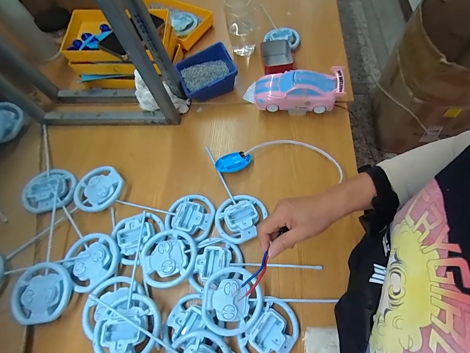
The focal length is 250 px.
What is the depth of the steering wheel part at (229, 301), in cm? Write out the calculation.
Edge pixels: (232, 266), (232, 336)
True size ≈ 11.9 cm
Apparent size = 336 − 266 = 70 px
Distance = focal length × true size ÷ apparent size = 250 × 11.9 ÷ 70 = 42.5 cm
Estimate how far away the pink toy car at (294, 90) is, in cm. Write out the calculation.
Edge pixels: (253, 96), (344, 88)
True size ≈ 20.7 cm
Apparent size = √((344 − 253)² + (96 − 88)²) = 91 px
Distance = focal length × true size ÷ apparent size = 250 × 20.7 ÷ 91 = 56.9 cm
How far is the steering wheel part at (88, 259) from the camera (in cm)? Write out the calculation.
Edge pixels: (70, 276), (116, 242)
True size ≈ 10.6 cm
Apparent size = √((116 − 70)² + (276 − 242)²) = 57 px
Distance = focal length × true size ÷ apparent size = 250 × 10.6 ÷ 57 = 46.5 cm
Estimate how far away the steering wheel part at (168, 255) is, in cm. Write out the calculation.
Edge pixels: (168, 229), (168, 287)
True size ≈ 10.8 cm
Apparent size = 287 − 229 = 58 px
Distance = focal length × true size ÷ apparent size = 250 × 10.8 ÷ 58 = 46.6 cm
